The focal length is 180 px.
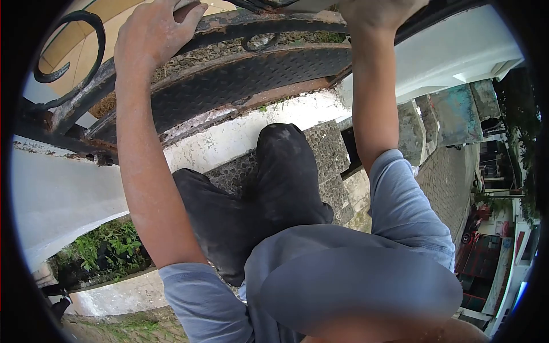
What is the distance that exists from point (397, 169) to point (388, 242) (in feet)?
0.38

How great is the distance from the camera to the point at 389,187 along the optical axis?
0.766ft

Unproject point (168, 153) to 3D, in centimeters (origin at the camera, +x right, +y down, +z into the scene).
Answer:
(-37.4, -6.1, 49.8)

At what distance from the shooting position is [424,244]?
0.522ft

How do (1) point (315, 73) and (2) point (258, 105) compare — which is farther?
(2) point (258, 105)

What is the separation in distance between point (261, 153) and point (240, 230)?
8.88 inches

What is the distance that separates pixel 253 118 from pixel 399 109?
68.44 inches

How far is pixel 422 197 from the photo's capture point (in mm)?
206

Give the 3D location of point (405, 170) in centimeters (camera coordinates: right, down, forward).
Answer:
(19.9, -0.2, 22.6)

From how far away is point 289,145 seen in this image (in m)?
0.49

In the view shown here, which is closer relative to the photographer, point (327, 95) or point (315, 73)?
point (315, 73)

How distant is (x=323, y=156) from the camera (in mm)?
804

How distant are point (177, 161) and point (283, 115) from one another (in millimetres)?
418

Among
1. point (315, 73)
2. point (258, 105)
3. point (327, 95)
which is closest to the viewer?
point (315, 73)

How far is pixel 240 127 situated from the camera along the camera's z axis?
585 millimetres

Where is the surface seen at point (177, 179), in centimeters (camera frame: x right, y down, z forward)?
(-27.2, 2.1, 40.9)

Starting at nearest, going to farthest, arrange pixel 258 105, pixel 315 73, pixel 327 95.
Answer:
1. pixel 315 73
2. pixel 258 105
3. pixel 327 95

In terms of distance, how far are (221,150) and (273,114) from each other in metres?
0.23

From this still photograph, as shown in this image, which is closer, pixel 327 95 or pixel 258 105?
pixel 258 105

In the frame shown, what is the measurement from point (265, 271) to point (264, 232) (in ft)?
0.55

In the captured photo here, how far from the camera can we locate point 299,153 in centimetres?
49.6

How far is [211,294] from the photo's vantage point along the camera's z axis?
0.16 metres

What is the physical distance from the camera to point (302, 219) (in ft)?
1.64
